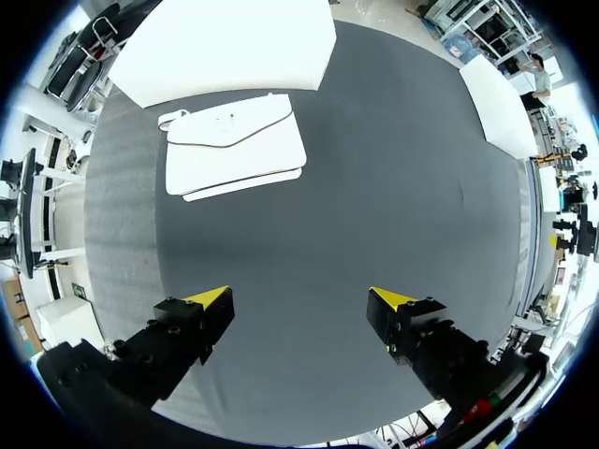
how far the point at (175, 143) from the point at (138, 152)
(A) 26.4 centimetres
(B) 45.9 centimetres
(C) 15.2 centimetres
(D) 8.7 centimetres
C
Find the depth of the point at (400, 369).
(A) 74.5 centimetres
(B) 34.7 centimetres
B
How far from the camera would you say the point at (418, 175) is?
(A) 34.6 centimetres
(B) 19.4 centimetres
A
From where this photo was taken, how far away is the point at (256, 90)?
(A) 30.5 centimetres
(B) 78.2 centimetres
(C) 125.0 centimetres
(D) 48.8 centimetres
A
